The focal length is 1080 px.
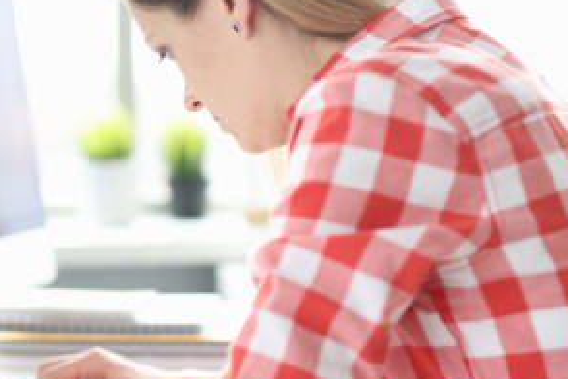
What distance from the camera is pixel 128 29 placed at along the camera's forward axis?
2.31 m

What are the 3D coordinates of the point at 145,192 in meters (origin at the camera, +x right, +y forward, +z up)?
(-0.31, 2.44, -0.01)

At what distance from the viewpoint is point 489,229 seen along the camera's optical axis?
2.35ft

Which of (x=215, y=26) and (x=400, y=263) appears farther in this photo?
(x=215, y=26)

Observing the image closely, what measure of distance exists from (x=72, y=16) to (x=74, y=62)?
0.33 ft

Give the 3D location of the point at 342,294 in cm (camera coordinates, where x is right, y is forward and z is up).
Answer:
(4, 67, -7)

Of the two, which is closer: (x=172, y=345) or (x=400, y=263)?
(x=400, y=263)

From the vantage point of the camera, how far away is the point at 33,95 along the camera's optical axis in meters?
2.34

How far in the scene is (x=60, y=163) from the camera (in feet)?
7.98

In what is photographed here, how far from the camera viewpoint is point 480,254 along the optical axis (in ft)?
2.40

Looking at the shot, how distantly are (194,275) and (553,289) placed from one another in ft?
4.98

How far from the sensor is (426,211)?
0.69 metres

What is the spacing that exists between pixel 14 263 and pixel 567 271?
0.81m

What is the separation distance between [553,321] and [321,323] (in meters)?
0.17

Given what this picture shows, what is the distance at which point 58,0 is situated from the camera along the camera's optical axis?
232 cm

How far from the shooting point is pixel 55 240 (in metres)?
2.11

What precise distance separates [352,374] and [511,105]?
0.70 feet

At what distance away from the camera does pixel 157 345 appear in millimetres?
1262

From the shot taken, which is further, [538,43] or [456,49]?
[538,43]

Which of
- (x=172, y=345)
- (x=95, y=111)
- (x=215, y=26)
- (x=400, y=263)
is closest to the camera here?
(x=400, y=263)

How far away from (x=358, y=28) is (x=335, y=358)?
0.30 meters

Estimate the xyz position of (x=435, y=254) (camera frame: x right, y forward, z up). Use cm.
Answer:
(10, 69, -4)

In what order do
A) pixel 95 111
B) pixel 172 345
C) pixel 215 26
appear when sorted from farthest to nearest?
pixel 95 111, pixel 172 345, pixel 215 26
